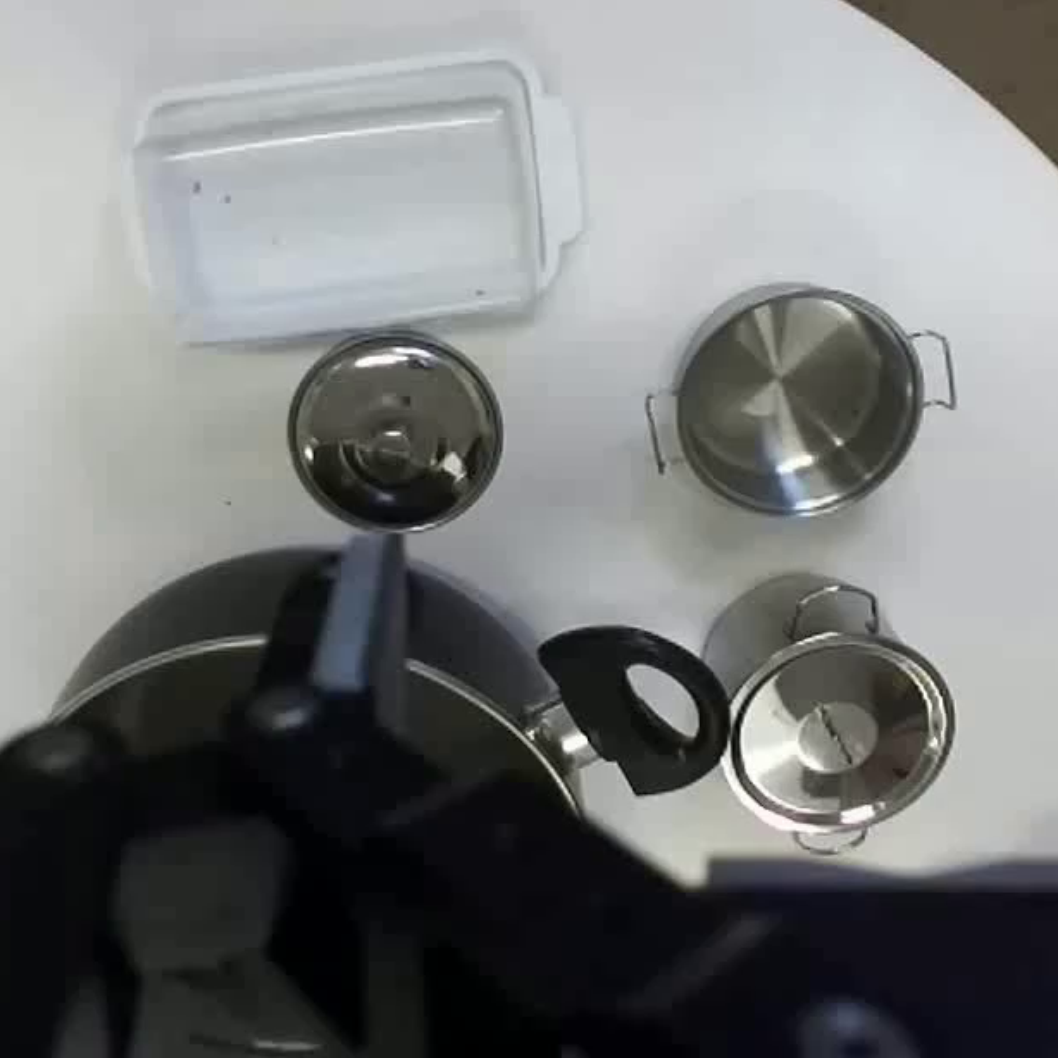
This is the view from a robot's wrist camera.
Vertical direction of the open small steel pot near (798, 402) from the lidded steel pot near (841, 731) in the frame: up
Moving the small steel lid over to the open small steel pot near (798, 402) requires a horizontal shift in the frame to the right.
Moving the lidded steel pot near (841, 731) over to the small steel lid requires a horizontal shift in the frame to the left.
